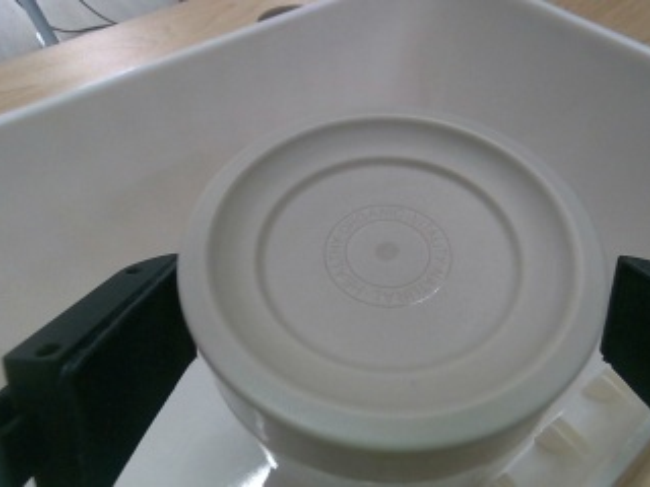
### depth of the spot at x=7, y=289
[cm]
Around 13.5 cm.

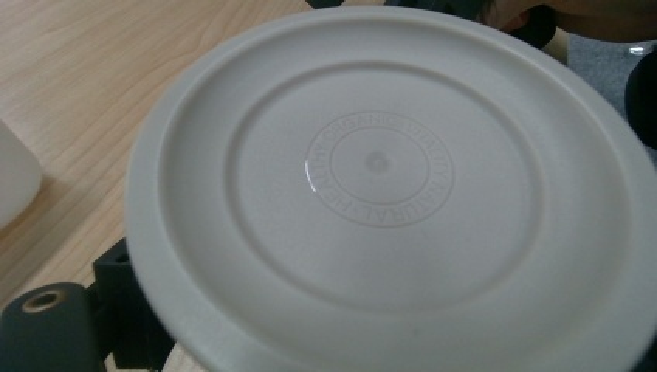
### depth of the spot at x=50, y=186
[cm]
Around 15.9 cm.

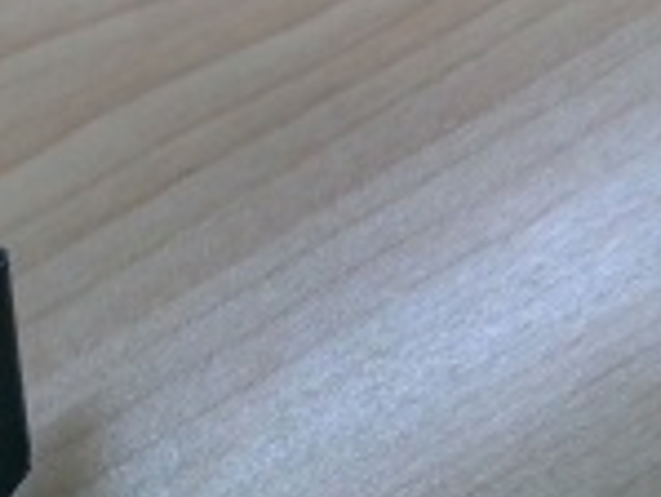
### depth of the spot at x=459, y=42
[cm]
Around 14.4 cm.

